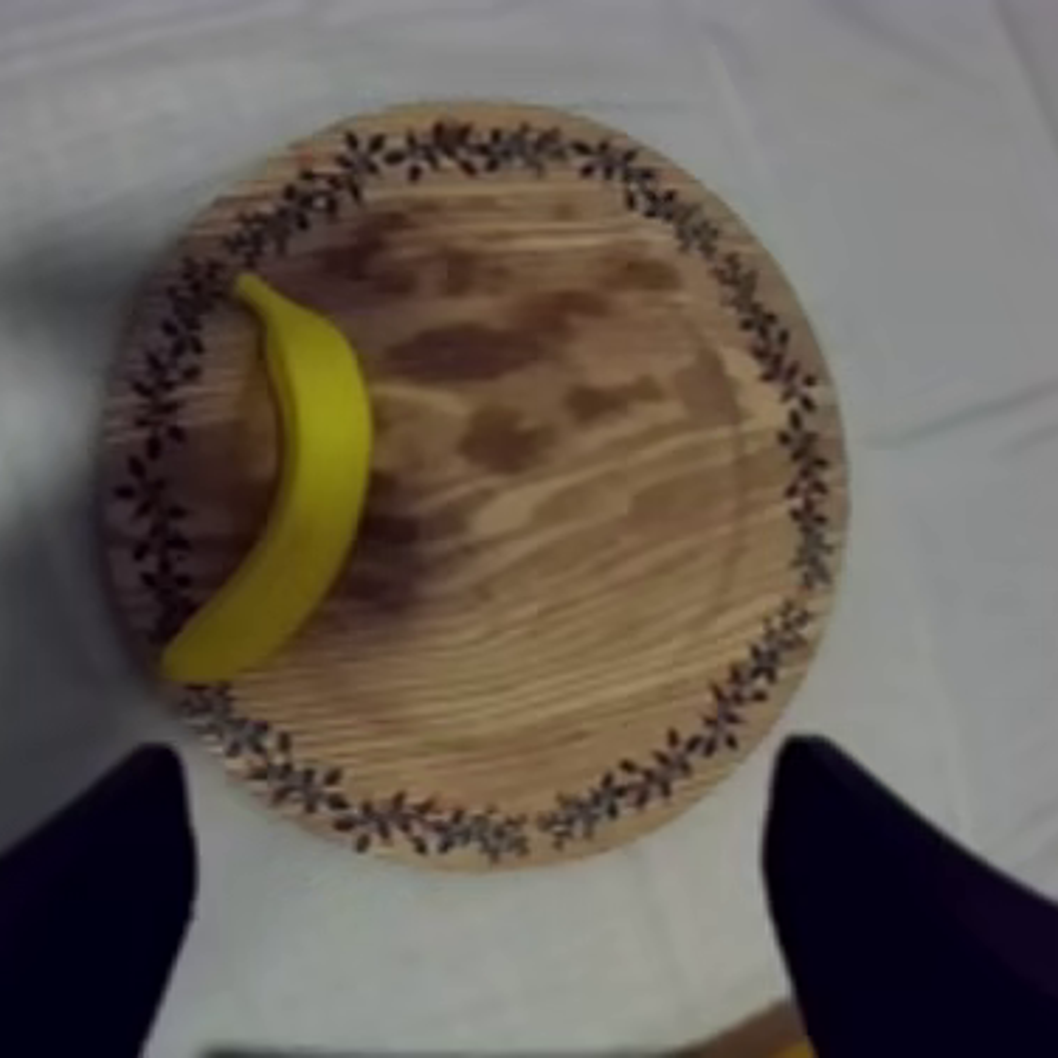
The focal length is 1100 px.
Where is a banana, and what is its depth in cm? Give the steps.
Pixel: (265, 600)
Opposite edges: (244, 672), (314, 316)
Size in the image = sqrt((314 - 244)**2 + (672 - 316)**2) = 363 px
Physical size ~ 12.7 cm
Distance from the camera = focal length * physical size / size in the image = 1100 * 12.7 / 363 = 38.5 cm
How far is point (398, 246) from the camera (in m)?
0.410
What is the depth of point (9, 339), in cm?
36.6
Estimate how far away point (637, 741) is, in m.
0.430
